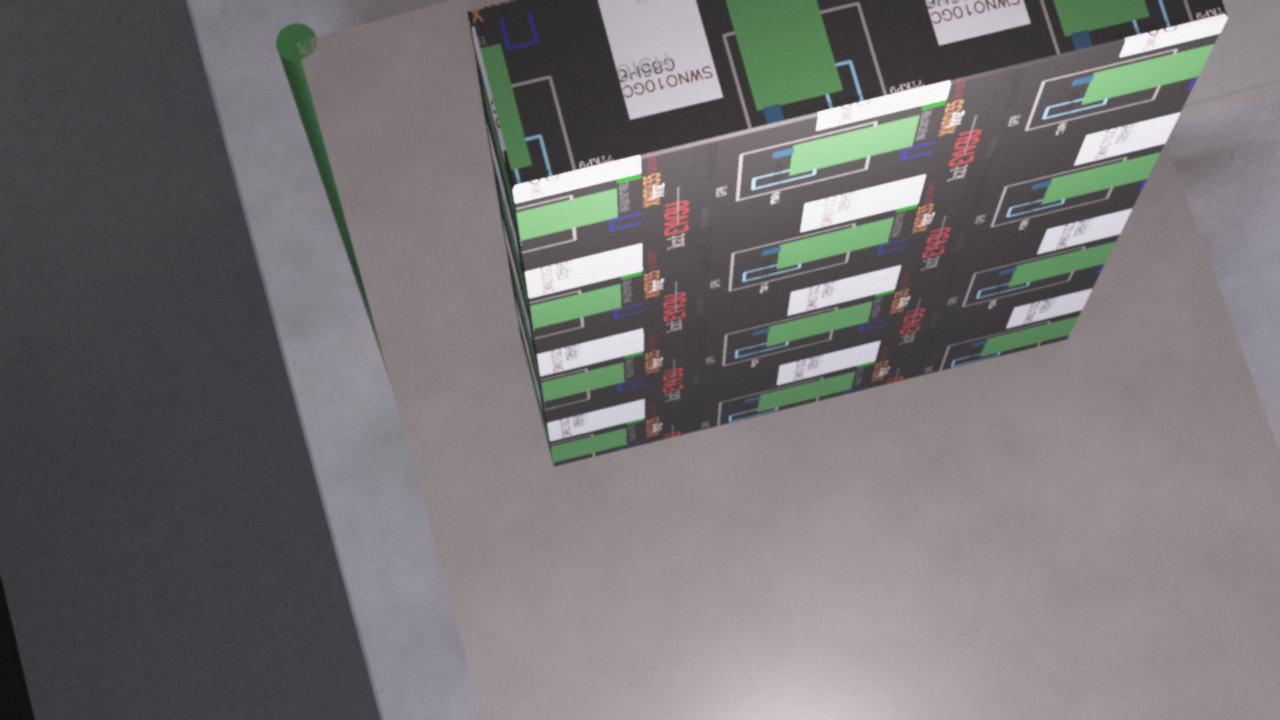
please estimate depth for the box located at (809, 190)
Answer in cm. No need to be exact. Number only.
Answer: 80
Depth reading at the point at (1251, 255) in cm? No need to be exact. Number only.
Answer: 162
Using depth, how far is the box located at (809, 190) from the point at (1162, 614) in cm? No need to be exact. Number only.
Answer: 29
